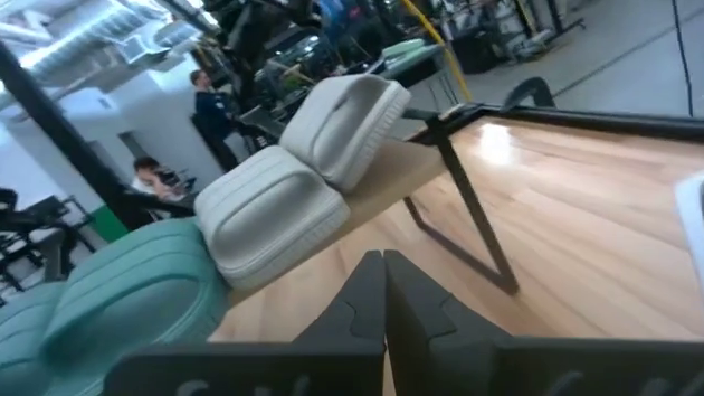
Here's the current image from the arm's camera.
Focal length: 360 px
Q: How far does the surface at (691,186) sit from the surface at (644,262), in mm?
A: roughly 181 mm
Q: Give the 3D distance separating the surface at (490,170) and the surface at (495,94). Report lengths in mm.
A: roughly 3420 mm
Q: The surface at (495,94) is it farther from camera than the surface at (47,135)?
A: yes
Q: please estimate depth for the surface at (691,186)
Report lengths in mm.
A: roughly 143 mm
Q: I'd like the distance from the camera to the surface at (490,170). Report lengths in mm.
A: roughly 542 mm
